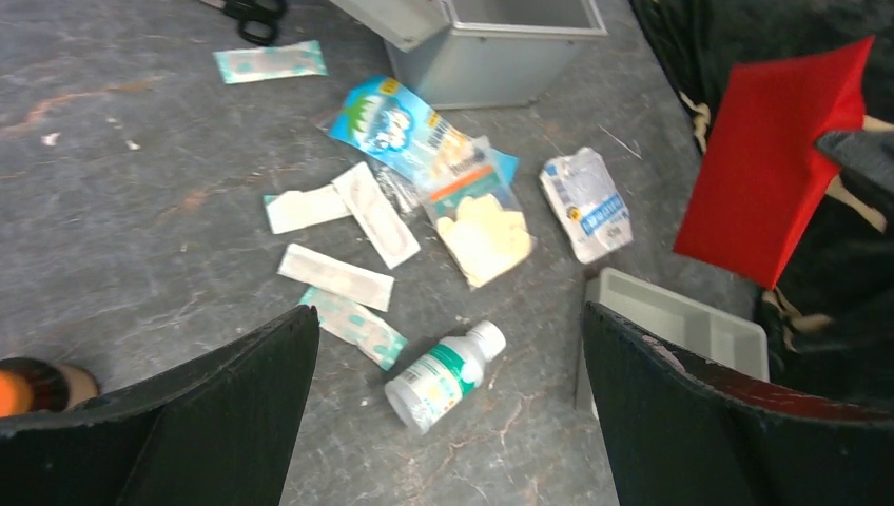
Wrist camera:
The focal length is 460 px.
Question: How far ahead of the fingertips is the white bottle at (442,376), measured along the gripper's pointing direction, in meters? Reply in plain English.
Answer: In the gripper's forward direction, the gap from the tips to the white bottle at (442,376) measures 0.063 meters.

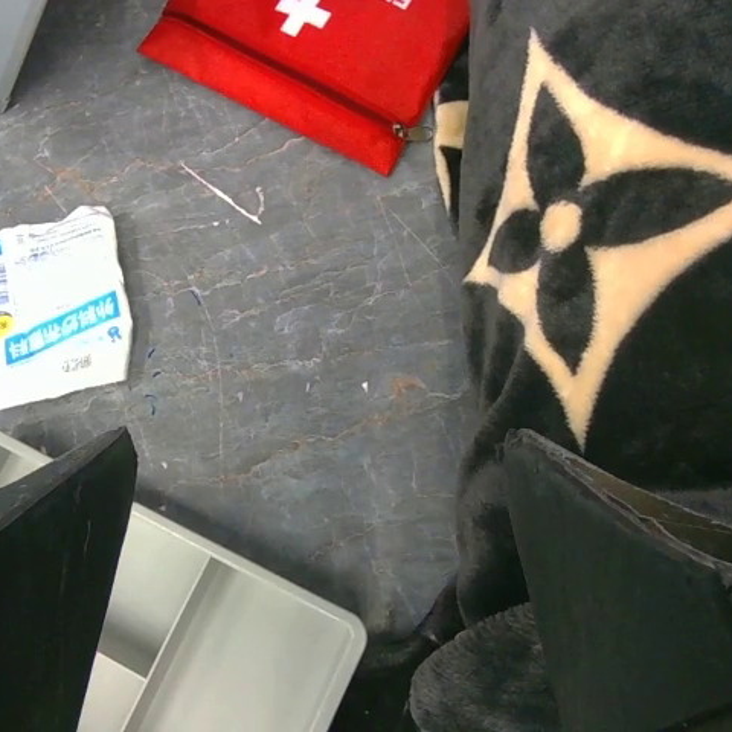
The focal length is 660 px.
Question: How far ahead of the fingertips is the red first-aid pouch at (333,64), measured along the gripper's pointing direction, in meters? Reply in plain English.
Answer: In the gripper's forward direction, the gap from the tips to the red first-aid pouch at (333,64) measures 0.324 meters.

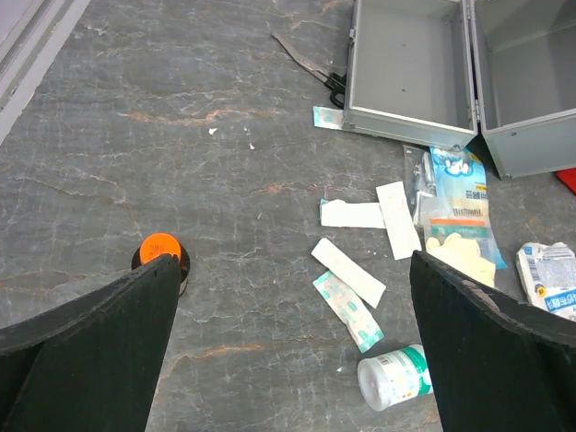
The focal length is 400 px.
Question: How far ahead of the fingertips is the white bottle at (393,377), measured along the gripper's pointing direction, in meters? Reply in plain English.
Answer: In the gripper's forward direction, the gap from the tips to the white bottle at (393,377) measures 0.031 meters.

